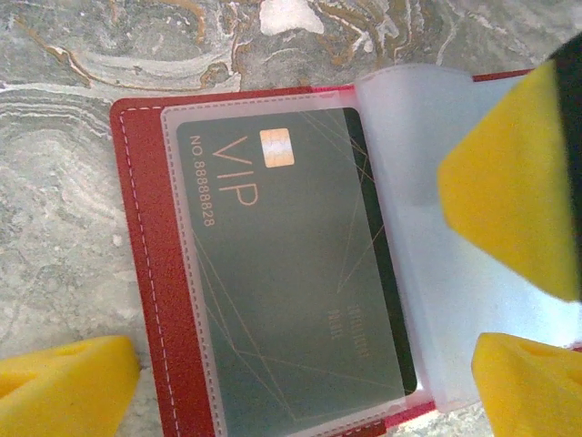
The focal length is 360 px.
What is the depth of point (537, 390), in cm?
6.9
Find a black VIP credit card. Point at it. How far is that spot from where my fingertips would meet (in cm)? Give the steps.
Where the fingertips would meet: at (300, 353), depth ≈ 9.3 cm
Black VIP credit card: at (310, 341), depth ≈ 9.7 cm
Ahead = object depth − fingertip depth = 9.7 − 9.3 = 0.4 cm
Right of the fingertips ≈ 0.3 cm
Down from the fingertips ≈ -0.2 cm
Total distance = √(ahead² + right² + down²) = √(0.4² + 0.3² + (-0.2)²) = 0.5 cm
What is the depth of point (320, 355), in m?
0.10
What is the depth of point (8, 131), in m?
0.09
